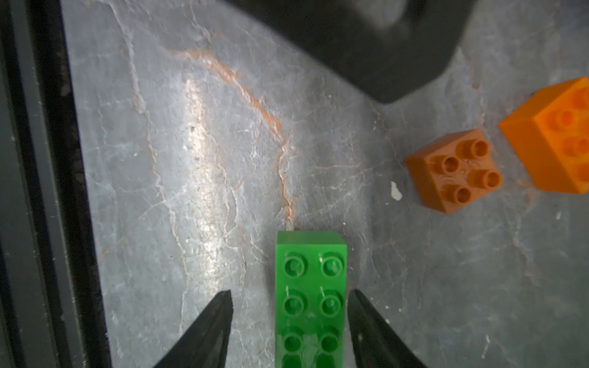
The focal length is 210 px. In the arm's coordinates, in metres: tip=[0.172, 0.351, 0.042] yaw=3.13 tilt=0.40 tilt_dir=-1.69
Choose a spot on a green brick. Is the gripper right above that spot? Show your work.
Green brick: at (310, 271)
Spot straight below the gripper: (290, 301)
Gap right in the image ≈ 0.009 m
Gap up in the image ≈ 0.015 m
Image right, in the arm's axes = (cos(yaw), sin(yaw)) = (cos(3.13), sin(3.13)) = (-1.000, 0.012)
Image up, in the arm's axes = (-sin(yaw), cos(yaw)) = (-0.012, -1.000)
Move = gap right · image right + gap up · image up = 0.009 · (-1.000, 0.012) + 0.015 · (-0.012, -1.000) = (-0.009, -0.015) m
Target = tip + move = (0.172, 0.351) + (-0.009, -0.015) = (0.163, 0.336) m
Length of the move = √((-0.009)² + (-0.015)²) = 0.017 m
Lined up (within 0.02 m)? 0.017 < 0.02, so yes
